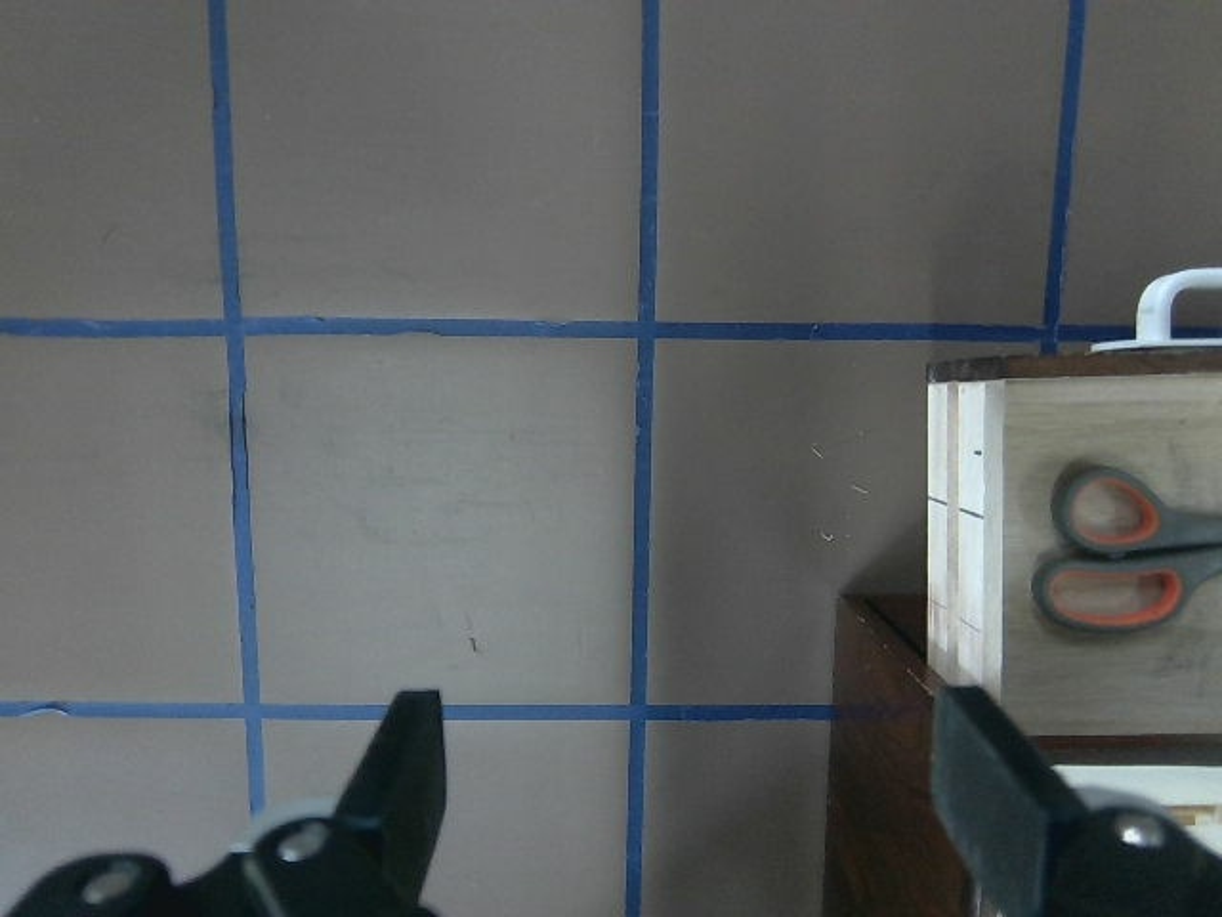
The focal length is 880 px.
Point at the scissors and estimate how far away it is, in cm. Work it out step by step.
Position in the image: (1156, 553)
Edges: (1113, 631), (1148, 488)
Apparent span = √((1148 - 1113)² + (631 - 488)²) = 147 px
Physical span ≈ 6.8 cm
Depth = focal length · physical span / apparent span = 880 · 6.8 / 147 = 40.7 cm
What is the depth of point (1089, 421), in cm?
40.6
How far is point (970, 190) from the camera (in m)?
0.519
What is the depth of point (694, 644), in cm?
54.3
